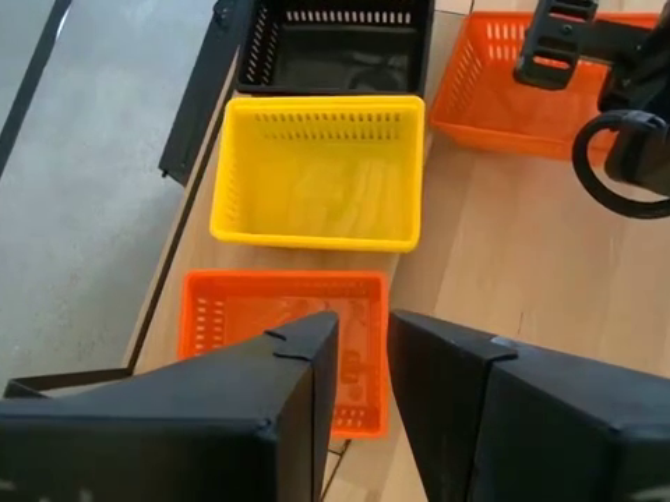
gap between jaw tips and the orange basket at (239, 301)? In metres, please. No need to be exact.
I estimate 0.28 m.
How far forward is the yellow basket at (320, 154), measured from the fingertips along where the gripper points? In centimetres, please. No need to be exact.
31 cm more.
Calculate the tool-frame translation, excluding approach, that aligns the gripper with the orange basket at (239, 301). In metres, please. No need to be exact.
The gripper should go 0.08 m to the left and 0.11 m down.
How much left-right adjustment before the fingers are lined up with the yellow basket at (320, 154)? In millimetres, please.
13 mm to the left or so.
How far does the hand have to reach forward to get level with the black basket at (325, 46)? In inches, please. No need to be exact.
15 in forward.
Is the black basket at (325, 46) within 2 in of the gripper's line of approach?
nope
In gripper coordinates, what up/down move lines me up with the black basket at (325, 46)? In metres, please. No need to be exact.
The TCP, moving up or down in the gripper's own frame to center on the black basket at (325, 46), needs to go 0.10 m up.
